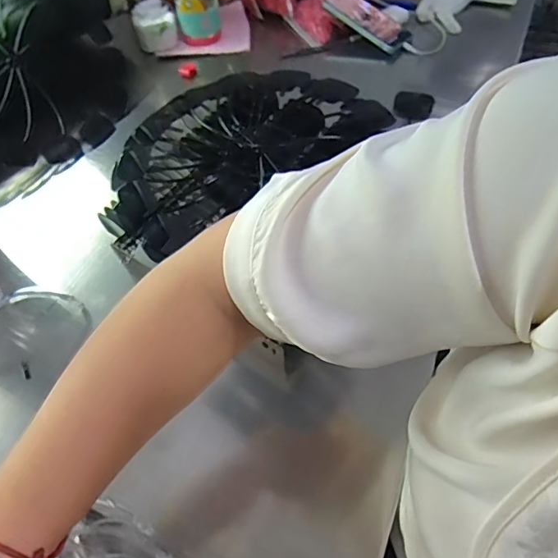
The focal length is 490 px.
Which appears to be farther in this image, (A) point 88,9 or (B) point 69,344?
(A) point 88,9

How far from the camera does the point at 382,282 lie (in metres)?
0.215

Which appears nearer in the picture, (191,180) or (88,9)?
(191,180)

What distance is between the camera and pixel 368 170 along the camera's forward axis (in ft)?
0.752

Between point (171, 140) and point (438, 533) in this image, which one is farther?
point (171, 140)

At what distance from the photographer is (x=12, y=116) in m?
0.714

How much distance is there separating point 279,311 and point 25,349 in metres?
0.454

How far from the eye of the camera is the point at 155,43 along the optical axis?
877 mm

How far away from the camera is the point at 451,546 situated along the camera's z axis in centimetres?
24.4

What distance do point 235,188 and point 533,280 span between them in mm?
407

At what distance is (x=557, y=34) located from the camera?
4.584 feet

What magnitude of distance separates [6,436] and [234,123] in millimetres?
438

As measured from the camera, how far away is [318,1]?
87.6 cm

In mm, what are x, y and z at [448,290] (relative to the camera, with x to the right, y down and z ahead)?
(69, 5, 201)

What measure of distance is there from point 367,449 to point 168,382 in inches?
15.62

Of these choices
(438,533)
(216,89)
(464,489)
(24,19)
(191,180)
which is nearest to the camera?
(464,489)

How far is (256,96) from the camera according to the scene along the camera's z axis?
63.3cm

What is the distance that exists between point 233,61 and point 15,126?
0.471 m

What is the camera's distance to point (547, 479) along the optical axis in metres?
0.192

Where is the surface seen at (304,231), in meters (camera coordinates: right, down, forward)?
(0.012, -0.023, 0.243)

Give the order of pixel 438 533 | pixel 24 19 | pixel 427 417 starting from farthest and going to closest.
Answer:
pixel 24 19, pixel 427 417, pixel 438 533

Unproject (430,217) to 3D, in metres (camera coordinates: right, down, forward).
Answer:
(0.062, -0.025, 0.200)

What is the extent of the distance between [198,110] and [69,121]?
0.811 ft
